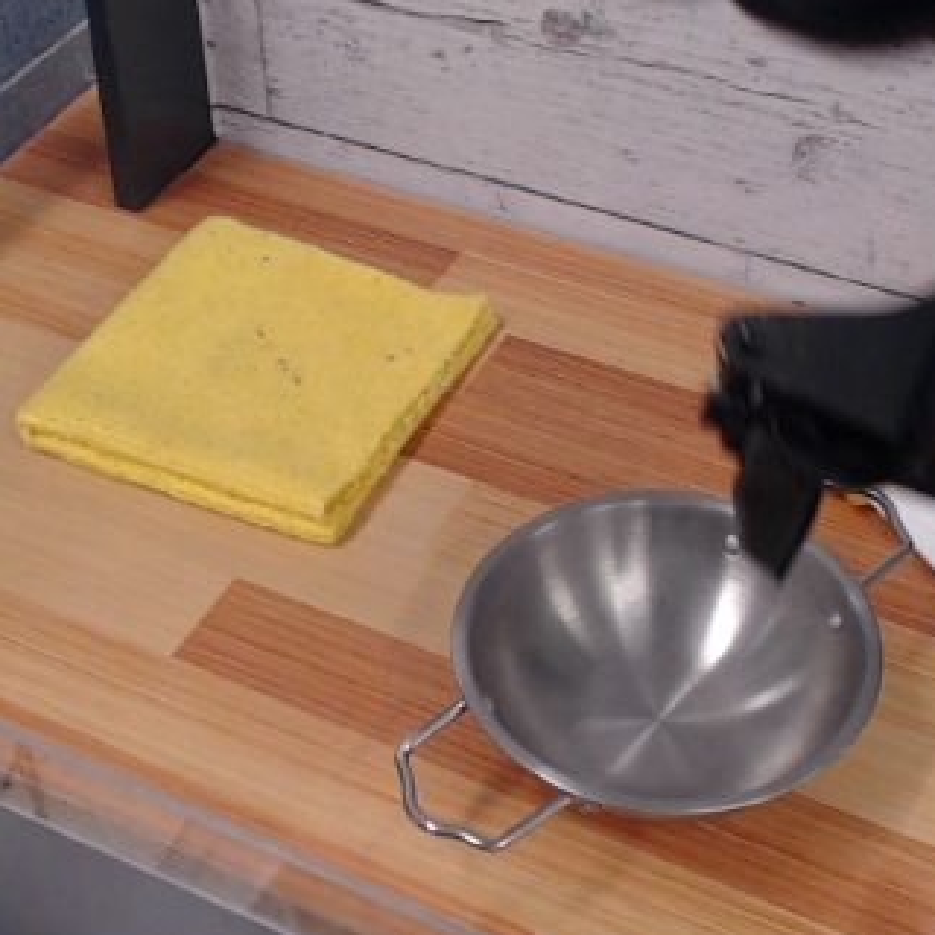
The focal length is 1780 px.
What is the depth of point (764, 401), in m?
0.334
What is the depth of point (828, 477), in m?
0.331
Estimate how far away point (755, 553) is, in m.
0.364
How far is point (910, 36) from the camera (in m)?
0.156
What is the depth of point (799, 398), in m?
0.326
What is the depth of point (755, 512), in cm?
34.6
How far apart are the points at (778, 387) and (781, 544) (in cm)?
3.7
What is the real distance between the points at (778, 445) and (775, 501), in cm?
1.6
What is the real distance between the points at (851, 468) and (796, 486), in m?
0.014
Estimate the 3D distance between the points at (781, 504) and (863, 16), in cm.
18.9
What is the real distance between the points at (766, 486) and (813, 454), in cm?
1.3
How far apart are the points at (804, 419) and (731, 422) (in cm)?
1.7
